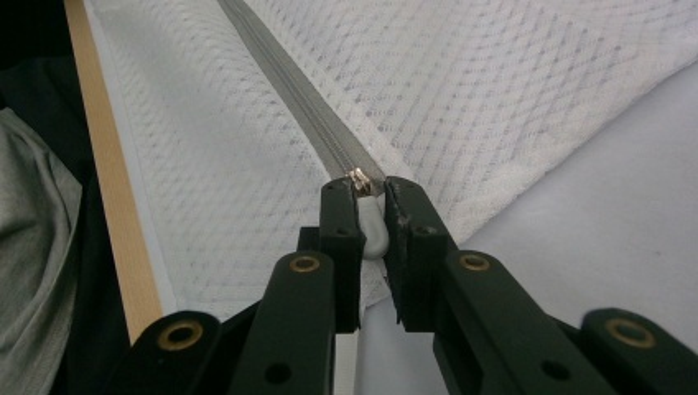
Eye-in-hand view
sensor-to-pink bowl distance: No pink bowl visible.
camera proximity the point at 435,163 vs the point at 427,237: The point at 427,237.
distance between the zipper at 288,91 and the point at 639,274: 0.153 m.
